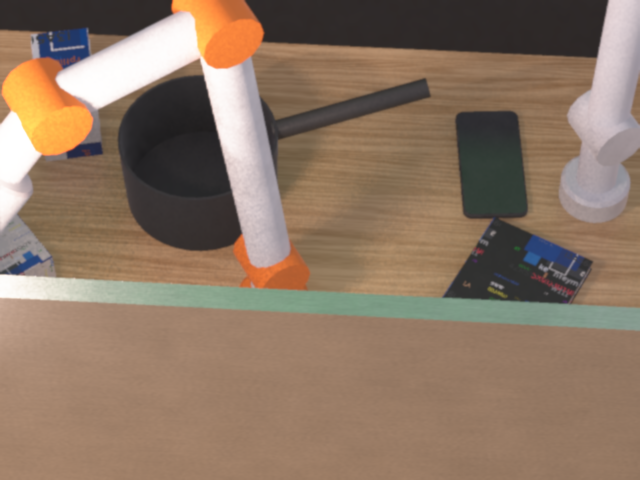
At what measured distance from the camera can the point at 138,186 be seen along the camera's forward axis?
6.749 feet

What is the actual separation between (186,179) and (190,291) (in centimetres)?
70.6

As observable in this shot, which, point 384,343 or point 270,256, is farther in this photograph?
point 270,256

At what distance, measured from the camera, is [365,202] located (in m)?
2.150

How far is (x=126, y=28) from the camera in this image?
2778 mm

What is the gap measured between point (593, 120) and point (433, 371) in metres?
0.594

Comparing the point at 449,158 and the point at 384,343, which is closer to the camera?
the point at 384,343

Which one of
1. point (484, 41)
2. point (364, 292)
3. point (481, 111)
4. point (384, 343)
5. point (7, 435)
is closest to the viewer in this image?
point (384, 343)

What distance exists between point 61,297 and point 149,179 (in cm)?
70.8

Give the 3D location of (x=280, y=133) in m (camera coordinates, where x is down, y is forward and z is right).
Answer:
(-0.113, 2.092, -0.042)

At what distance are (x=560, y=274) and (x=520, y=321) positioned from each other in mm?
634

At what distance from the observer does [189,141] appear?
7.201 ft

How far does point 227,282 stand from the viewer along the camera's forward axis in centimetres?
208.8

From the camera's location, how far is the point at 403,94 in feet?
6.842

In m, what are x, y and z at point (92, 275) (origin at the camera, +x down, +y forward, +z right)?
(0.038, 2.094, -0.242)

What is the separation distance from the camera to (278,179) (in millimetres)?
2168

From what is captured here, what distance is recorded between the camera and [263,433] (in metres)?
1.604
